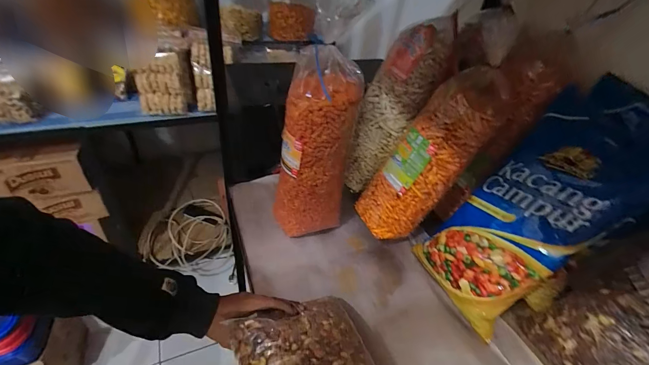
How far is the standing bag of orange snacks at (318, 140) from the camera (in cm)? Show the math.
Edges: (333, 45), (297, 236)
True size ~ 41.5 cm
Size in pixels = sqrt((333 - 297)**2 + (236 - 45)**2) = 194 px
Focal length ~ 320 px
Depth = focal length * true size / size in pixels = 320 * 41.5 / 194 = 68.5 cm
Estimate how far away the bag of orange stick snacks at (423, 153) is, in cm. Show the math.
Edges: (500, 69), (369, 230)
True size ~ 43.4 cm
Size in pixels = sqrt((500 - 369)**2 + (230 - 69)**2) = 208 px
Depth = focal length * true size / size in pixels = 320 * 43.4 / 208 = 66.8 cm
